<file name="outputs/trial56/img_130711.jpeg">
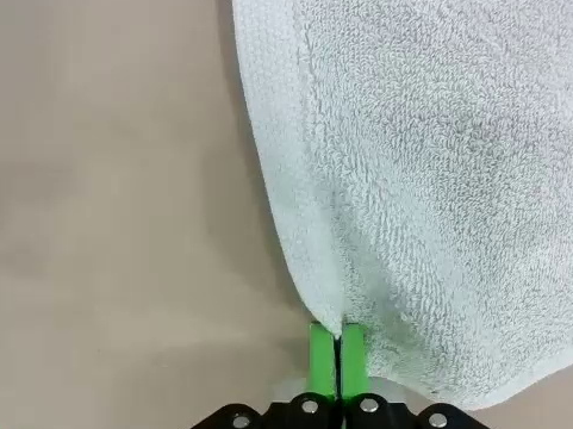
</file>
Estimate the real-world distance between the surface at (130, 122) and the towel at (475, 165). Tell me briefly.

I'd say 112 millimeters.

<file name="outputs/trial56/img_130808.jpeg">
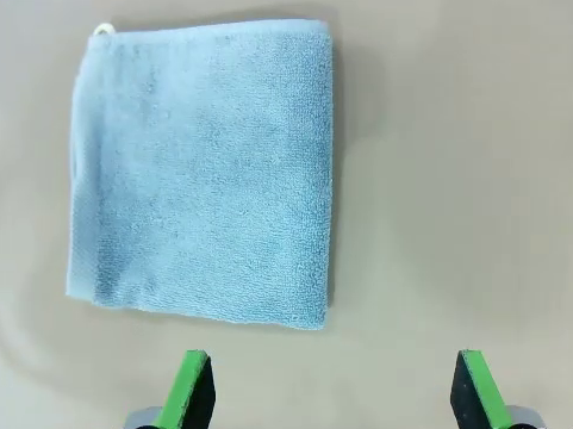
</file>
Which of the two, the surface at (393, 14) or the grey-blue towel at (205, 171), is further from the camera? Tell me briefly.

Looks like the grey-blue towel at (205, 171).

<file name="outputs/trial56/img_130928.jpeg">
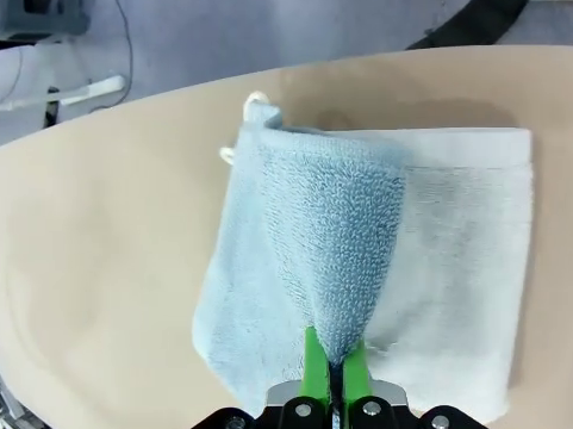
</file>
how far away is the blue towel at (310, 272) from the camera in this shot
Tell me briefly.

Depth: 130 millimeters.

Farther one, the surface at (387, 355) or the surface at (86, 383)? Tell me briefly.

The surface at (86, 383) is more distant.

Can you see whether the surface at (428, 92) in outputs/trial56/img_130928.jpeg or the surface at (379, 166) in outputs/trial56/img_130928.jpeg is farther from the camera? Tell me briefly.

The surface at (428, 92) in outputs/trial56/img_130928.jpeg is further away.

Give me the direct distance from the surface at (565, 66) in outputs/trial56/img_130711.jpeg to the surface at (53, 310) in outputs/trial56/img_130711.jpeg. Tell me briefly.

Around 208 millimeters, point to point.

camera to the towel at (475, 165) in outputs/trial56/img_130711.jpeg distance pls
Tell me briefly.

Close to 133 millimeters.

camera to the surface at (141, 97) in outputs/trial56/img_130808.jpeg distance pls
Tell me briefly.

It's 268 millimeters away.

